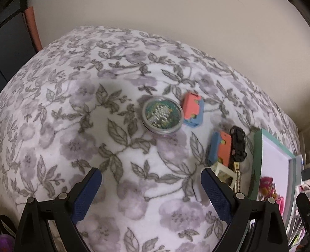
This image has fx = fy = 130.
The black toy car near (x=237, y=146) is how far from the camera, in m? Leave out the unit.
0.208
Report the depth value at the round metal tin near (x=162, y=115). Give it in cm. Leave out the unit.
20.8
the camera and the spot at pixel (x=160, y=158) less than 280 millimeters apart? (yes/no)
Yes
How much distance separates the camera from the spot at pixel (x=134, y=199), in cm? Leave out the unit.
16.9
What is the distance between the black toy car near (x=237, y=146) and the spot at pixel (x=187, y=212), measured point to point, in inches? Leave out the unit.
6.0
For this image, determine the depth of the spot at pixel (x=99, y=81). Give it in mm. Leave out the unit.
263
